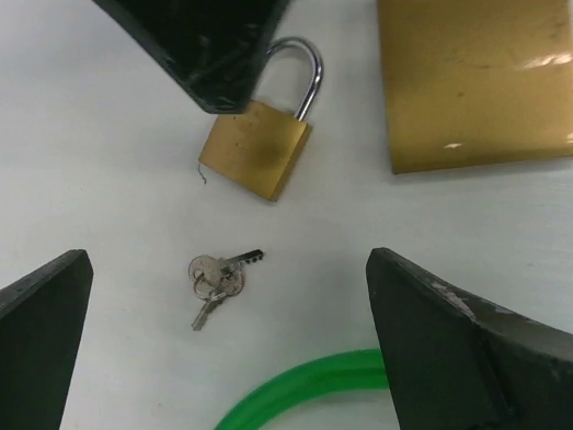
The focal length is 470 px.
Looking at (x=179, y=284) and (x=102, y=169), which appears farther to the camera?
(x=102, y=169)

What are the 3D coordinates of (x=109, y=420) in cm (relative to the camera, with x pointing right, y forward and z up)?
(-8.2, 21.3, -9.5)

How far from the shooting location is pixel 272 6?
9.8 cm

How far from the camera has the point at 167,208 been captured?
0.203 meters

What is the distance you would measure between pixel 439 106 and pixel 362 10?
52 mm

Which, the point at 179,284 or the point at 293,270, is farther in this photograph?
the point at 179,284

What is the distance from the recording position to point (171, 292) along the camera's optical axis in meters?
0.201

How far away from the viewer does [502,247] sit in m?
0.150

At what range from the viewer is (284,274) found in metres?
0.179

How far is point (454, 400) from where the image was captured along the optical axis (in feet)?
0.315

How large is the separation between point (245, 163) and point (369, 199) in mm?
46

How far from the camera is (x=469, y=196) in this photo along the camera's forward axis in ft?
0.504

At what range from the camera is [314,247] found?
17.4 cm

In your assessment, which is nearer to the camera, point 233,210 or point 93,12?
point 233,210

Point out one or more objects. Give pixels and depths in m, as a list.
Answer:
- small brass padlock (258,145): 0.173 m

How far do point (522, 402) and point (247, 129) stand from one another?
0.416 ft

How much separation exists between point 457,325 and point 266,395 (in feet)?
0.316

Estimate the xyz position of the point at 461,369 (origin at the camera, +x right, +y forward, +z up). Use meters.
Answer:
(0.032, 0.093, -0.029)
